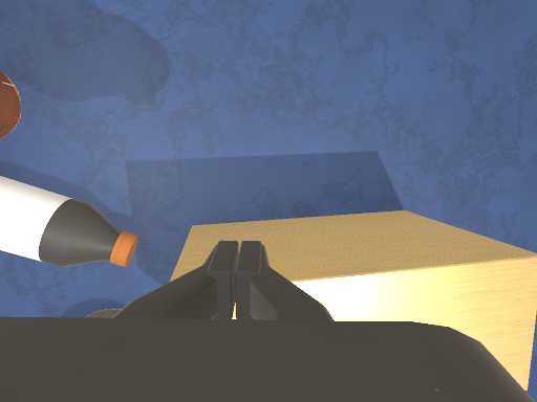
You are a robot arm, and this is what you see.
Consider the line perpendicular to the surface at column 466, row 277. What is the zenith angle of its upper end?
approximately 0 deg
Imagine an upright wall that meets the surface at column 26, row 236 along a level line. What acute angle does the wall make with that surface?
approximately 88 deg
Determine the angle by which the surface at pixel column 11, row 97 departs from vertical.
approximately 0 deg
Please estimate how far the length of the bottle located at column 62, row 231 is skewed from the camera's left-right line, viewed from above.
approximately 21 deg
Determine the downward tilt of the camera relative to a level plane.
approximately 77 deg
